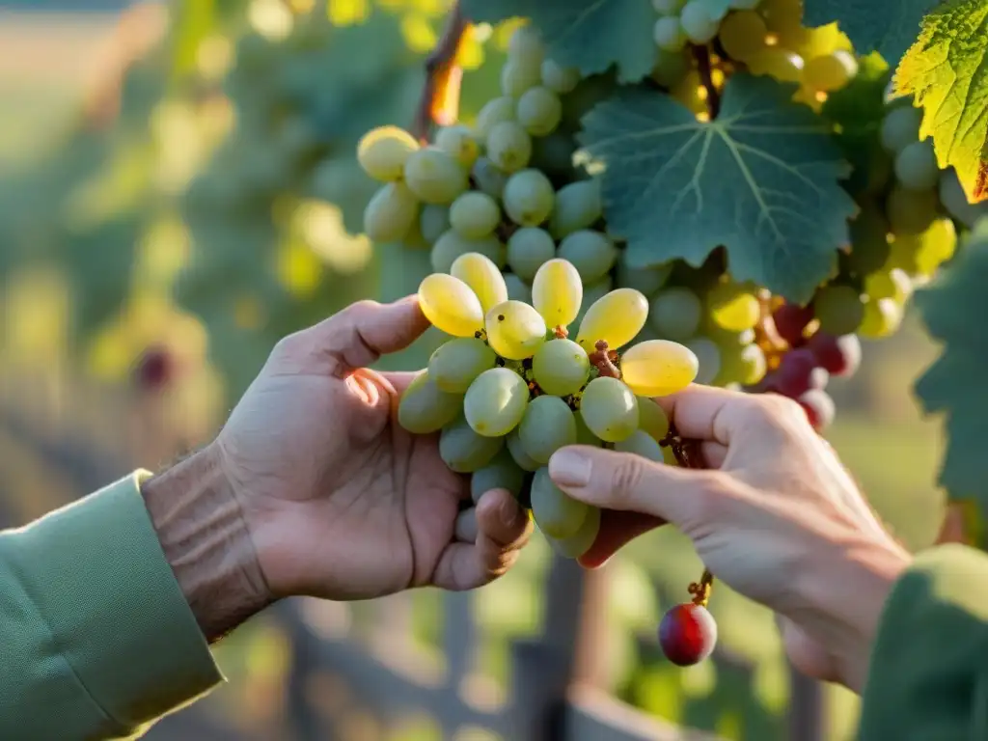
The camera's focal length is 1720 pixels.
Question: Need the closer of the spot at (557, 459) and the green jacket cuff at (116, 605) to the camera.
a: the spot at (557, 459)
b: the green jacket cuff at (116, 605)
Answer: a

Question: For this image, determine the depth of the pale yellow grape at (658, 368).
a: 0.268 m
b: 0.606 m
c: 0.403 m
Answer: b

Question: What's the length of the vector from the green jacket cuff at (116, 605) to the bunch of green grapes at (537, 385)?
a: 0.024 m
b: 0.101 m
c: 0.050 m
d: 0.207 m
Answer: d

